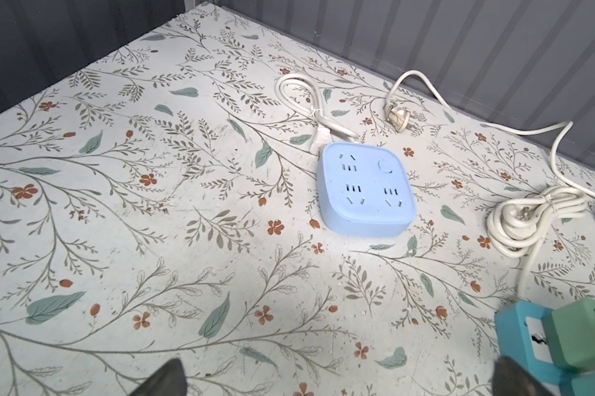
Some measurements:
In order to align with the strip at 516,324, should the arm translate left or right? Tell me briefly.
Answer: For the strip at 516,324, it's right.
Find the distance between the strip at 516,324 and the camera. Report lengths in centimetres. Tell me briefly.
Answer: About 27 centimetres.
